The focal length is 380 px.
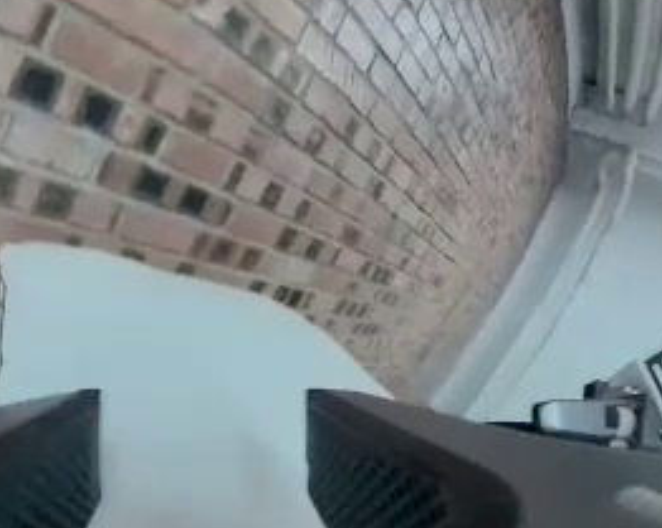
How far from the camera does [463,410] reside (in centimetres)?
310.0

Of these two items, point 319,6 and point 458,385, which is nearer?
point 319,6

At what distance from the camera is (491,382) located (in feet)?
9.379

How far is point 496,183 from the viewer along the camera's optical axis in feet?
5.188

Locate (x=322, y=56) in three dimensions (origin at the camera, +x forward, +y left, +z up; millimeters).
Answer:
(562, -1, 325)

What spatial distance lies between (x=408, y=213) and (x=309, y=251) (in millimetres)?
380

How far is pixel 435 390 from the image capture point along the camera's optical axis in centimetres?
313.6

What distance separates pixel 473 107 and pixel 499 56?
19.9 cm

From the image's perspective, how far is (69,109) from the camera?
0.318 m

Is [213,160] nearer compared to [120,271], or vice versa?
[120,271]

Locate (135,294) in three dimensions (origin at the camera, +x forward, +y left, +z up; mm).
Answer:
(298, 165, -30)

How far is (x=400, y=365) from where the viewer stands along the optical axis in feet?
5.977

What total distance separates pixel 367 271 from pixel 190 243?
589 millimetres

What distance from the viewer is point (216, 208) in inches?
21.67

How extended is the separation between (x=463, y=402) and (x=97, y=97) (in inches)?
131.43

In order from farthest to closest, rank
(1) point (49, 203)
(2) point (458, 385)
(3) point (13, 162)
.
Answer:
(2) point (458, 385) > (1) point (49, 203) > (3) point (13, 162)

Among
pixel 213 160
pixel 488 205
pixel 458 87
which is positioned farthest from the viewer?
pixel 488 205

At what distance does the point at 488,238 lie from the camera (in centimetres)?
189.4

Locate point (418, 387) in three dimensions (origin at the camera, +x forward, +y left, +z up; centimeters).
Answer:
(249.0, -56.5, -77.4)

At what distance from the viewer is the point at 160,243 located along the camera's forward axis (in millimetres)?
505

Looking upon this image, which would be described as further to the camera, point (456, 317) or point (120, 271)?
point (456, 317)

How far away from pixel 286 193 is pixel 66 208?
372 mm

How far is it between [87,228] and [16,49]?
23.3cm
